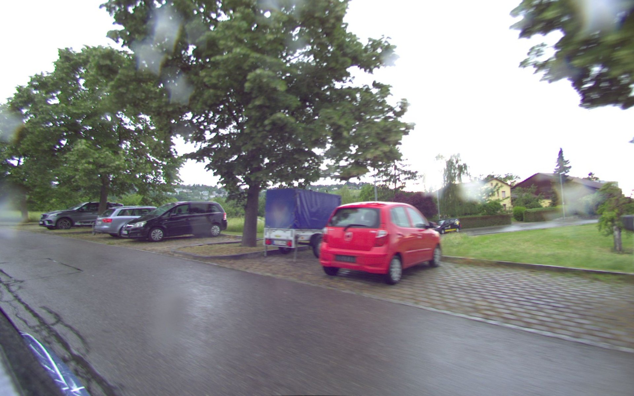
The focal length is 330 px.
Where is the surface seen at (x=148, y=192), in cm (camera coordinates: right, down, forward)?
(-1123, -27, 2257)

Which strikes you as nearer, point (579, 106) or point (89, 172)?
point (579, 106)

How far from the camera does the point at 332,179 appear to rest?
7.64 meters

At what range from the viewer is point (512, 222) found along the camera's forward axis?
52.4m

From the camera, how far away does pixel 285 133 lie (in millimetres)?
7302

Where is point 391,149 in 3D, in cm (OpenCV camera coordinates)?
(185, -106, 767)

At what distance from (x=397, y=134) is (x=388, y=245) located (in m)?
3.29

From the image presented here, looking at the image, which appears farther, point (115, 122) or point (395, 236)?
point (115, 122)

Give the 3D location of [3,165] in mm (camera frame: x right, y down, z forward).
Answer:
(-24121, -2404, 25750)

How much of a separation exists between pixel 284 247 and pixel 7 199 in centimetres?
2988

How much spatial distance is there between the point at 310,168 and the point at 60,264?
682 cm

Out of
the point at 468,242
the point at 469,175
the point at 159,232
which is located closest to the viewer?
the point at 468,242

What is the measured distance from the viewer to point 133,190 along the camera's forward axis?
20658mm

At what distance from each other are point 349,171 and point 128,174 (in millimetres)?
14220

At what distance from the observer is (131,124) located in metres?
19.3

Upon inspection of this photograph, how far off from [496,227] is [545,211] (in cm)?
1224

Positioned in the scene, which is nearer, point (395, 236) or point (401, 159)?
point (395, 236)

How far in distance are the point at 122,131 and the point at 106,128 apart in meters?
0.80

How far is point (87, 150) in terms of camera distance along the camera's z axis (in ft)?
49.1

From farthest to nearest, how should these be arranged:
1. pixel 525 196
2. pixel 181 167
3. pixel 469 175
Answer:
pixel 525 196, pixel 469 175, pixel 181 167

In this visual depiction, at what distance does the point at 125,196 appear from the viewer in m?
22.0

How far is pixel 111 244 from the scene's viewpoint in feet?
41.5

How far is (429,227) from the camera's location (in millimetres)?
7405
